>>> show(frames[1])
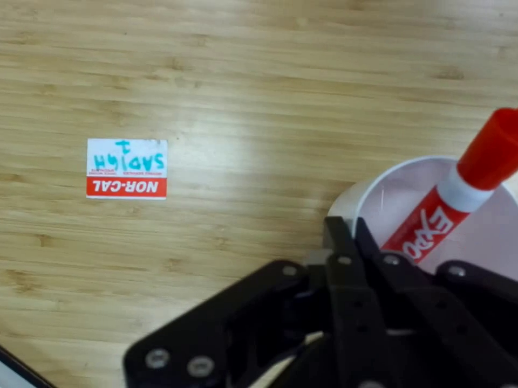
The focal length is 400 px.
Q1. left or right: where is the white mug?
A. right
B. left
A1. A. right

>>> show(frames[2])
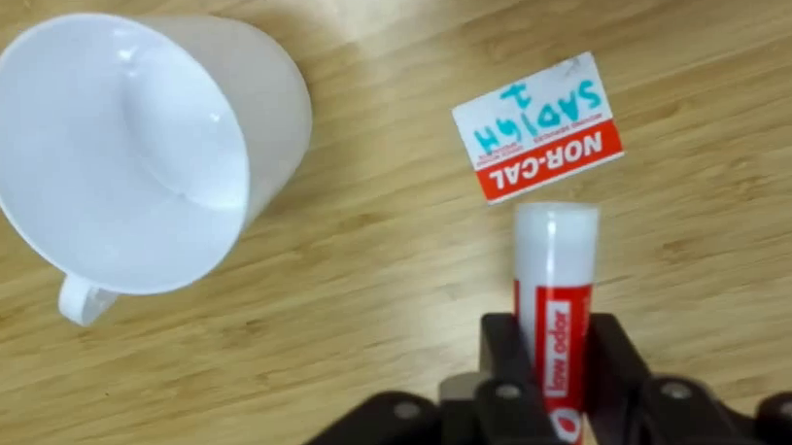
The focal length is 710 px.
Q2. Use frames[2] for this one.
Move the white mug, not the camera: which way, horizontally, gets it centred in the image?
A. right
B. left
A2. A. right

